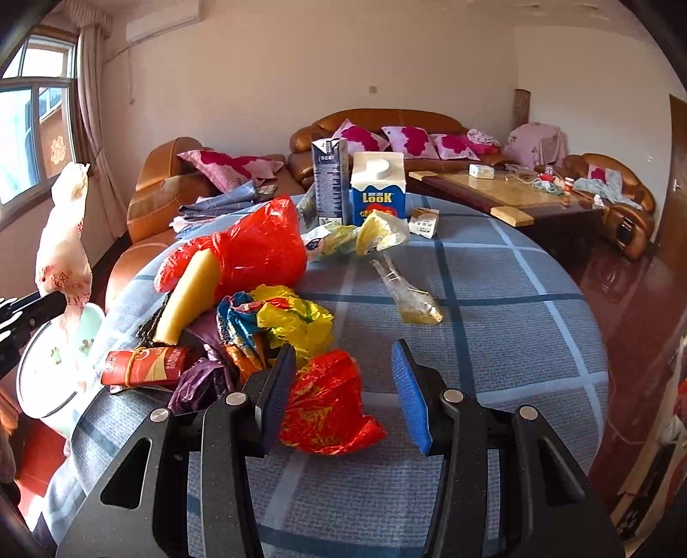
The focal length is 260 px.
**how much deeper in the frame is the point at (184, 132) than the point at (461, 425)
Report lengths in metres. Leave out the unit.**
1.88

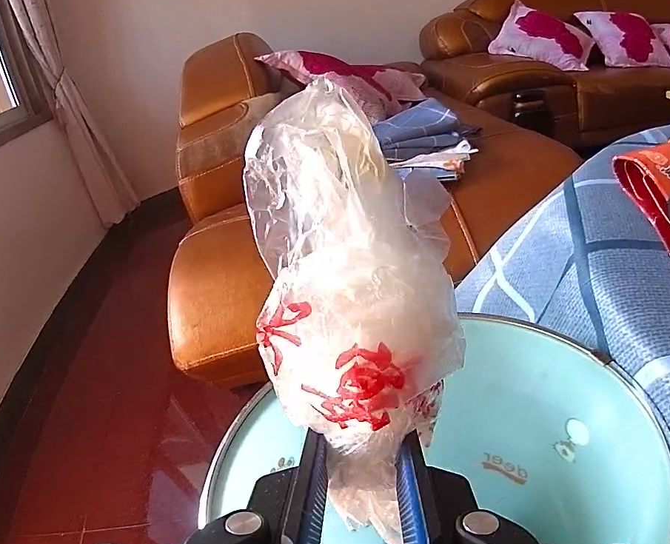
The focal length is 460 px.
**how much deeper in the frame is the point at (549, 51) than the point at (549, 505)
Report lengths in metres. Leave out the unit.**
1.50

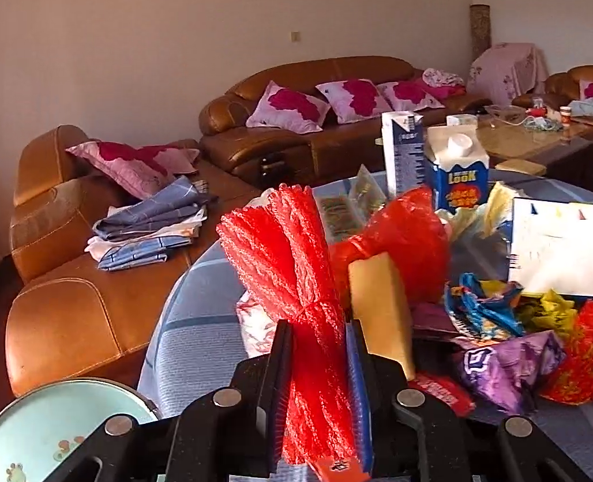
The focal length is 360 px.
**how much deeper in the frame is the point at (403, 183) than the point at (280, 357)
Report lengths in metres. Leave out the unit.**
0.30

